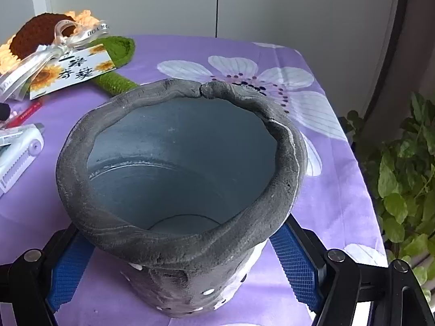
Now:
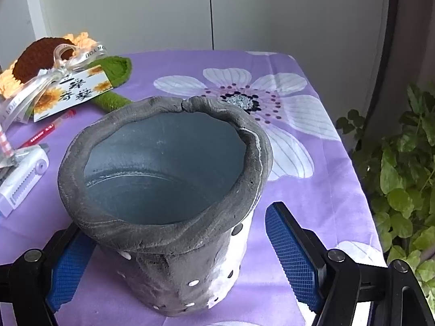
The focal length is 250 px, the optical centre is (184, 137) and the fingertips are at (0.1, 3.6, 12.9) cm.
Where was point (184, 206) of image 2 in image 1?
[195, 201]
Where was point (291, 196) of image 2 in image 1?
[300, 195]
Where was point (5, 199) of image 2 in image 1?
out of view
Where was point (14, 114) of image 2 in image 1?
[9, 91]
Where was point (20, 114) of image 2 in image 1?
[16, 91]
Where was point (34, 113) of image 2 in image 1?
[31, 91]
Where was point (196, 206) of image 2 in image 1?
[209, 203]
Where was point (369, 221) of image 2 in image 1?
[374, 226]
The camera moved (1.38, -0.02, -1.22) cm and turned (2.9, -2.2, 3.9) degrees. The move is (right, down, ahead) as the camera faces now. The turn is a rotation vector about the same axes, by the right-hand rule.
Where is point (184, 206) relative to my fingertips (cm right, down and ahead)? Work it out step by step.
In image 1: (195, 201)
Lens distortion: small
Without the rotation = (195, 201) rotated by (-2.9, 2.2, -3.9) degrees = (210, 214)
Parallax in x = 210 − 184 = 26 px
Pixels from centre = 210 − 184 = 26 px
Depth = (focal length × move right − pixels from centre × move ahead) / parallax = (250 × 1.38 − 26 × (-1.22)) / 26 = (345 − (-31.72)) / 26 = 376.72 / 26 = 14.5 cm
Right of the camera = (x − centre x) × depth / focal length = (184 − 184) × 14.5 / 250 = 0.0 cm
Down from the camera = (y − centre y) × depth / focal length = (206 − 137) × 14.5 / 250 = 4.0 cm
Offset = (right, down, depth) − fingertips = (0.0, 4.0, 14.5) − (0.1, 3.6, 12.9) = (-0.1, 0.4, 1.6) cm
Would the fingertips close on that exact spot? maybe
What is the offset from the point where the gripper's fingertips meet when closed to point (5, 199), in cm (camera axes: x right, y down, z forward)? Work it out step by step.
In image 1: out of view, so can't triangulate
Depth ≈ 17.1 cm
Right of the camera ≈ -15.6 cm
Down from the camera ≈ 5.4 cm
Offset = (right, down, depth) − fingertips = (-15.6, 5.4, 17.1) − (0.1, 3.6, 12.9) = (-15.7, 1.8, 4.2) cm
Would the fingertips close on that exact spot? no
